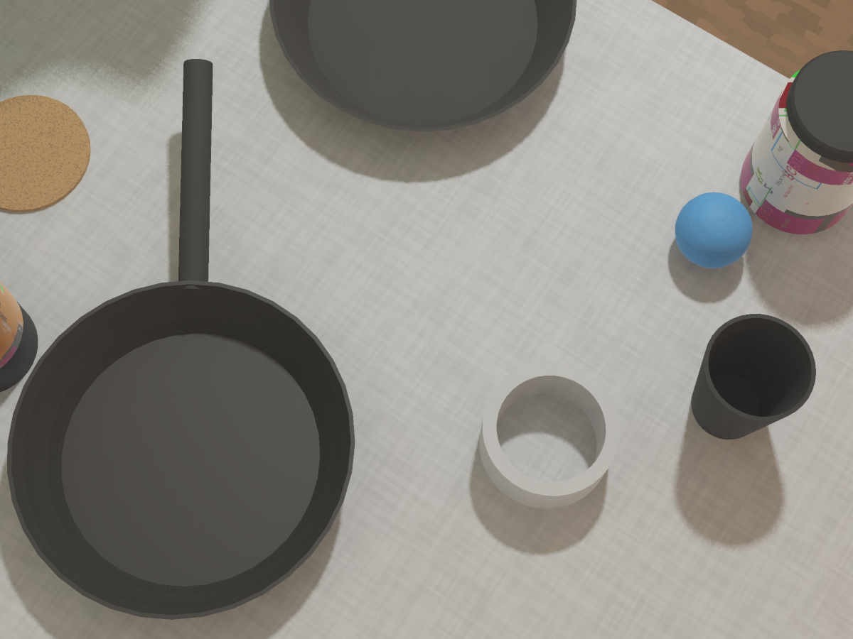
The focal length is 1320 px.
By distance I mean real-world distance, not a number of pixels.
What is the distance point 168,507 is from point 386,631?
17.8 cm

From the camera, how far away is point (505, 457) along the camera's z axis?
0.912m

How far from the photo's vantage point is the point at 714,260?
0.973 m

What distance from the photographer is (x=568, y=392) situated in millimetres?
959

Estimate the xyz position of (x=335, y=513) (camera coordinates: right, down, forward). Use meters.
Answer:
(-0.062, 0.132, 0.901)

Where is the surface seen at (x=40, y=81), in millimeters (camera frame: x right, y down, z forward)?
(-308, -190, 1055)

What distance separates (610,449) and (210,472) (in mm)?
285

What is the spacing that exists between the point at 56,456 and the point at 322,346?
20.7cm

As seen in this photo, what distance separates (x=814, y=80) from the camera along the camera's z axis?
0.905 meters

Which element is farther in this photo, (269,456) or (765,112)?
(765,112)

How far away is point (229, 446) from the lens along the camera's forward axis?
95.7cm

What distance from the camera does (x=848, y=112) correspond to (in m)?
0.898

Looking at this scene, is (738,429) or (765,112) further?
(765,112)

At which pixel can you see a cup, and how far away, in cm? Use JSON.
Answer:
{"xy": [752, 376], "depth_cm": 96.6}

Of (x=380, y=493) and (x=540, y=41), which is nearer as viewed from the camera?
(x=380, y=493)

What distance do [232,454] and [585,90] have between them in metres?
0.400

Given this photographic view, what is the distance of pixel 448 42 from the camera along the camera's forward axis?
1065 millimetres

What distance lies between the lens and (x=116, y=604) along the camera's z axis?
88.2 cm
